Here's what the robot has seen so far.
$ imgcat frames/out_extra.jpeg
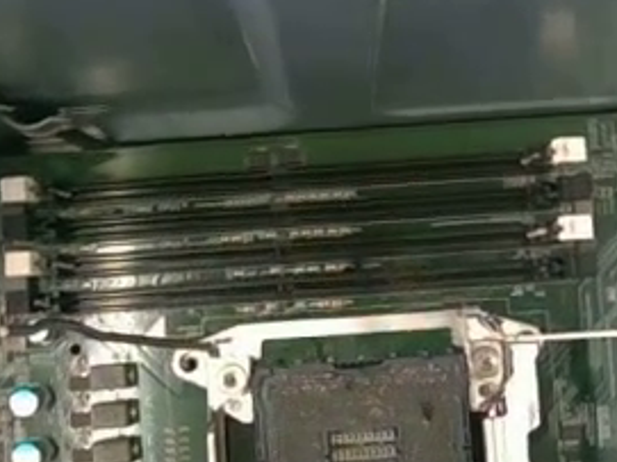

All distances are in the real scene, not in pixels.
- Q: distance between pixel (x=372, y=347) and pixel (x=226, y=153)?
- Measured point to point, pixel (x=372, y=347) and pixel (x=226, y=153) are 6.8 centimetres apart.
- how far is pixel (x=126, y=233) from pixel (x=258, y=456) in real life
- The estimated distance from pixel (x=126, y=233) to pixel (x=258, y=456) is 7.2 centimetres.
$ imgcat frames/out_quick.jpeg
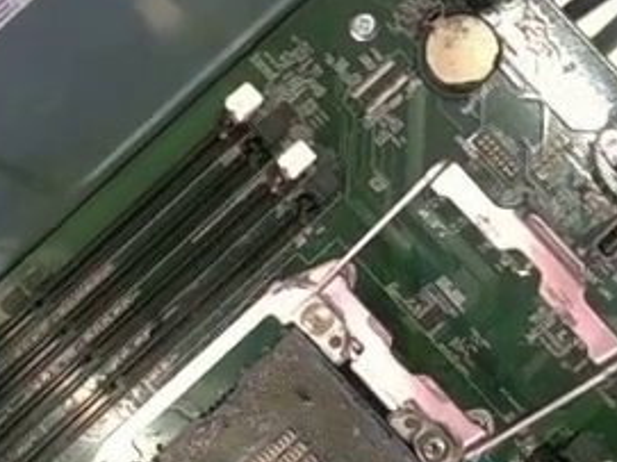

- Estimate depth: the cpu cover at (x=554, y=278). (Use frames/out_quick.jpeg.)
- Along the camera's viewing axis, the cpu cover at (x=554, y=278) is 24.7 centimetres out.
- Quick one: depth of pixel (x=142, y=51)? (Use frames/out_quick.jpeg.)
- Pixel (x=142, y=51) appears at a camera distance of 20.6 centimetres.
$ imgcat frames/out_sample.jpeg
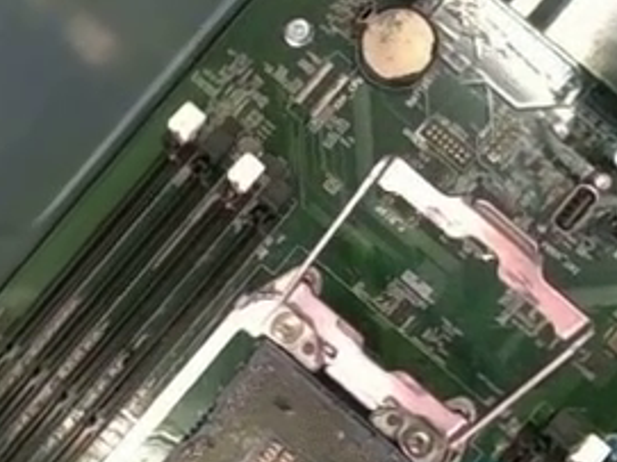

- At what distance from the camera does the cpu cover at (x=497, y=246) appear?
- By my estimate, the cpu cover at (x=497, y=246) is 24.7 centimetres from the camera.
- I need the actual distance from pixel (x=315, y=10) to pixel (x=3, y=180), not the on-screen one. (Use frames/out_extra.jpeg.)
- Taking depth into account, pixel (x=315, y=10) and pixel (x=3, y=180) are 11.3 centimetres apart.
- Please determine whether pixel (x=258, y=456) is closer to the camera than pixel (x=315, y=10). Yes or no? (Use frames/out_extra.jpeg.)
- no
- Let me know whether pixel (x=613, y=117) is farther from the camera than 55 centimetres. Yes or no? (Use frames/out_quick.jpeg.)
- no
